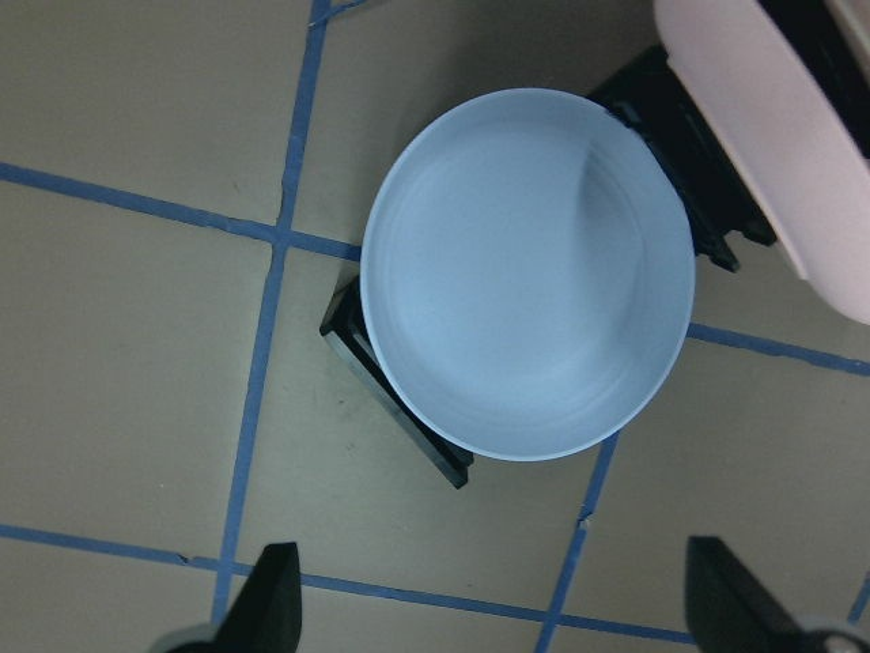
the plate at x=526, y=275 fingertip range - 24.2 cm
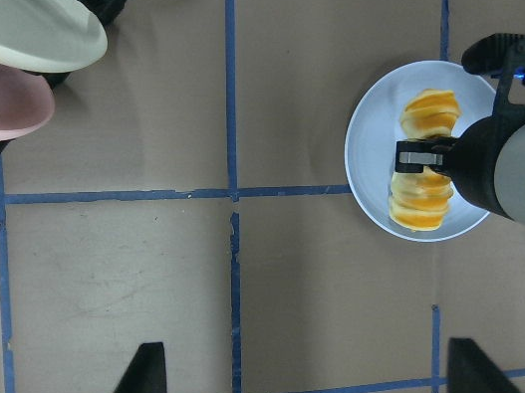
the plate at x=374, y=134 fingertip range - 39.3 cm
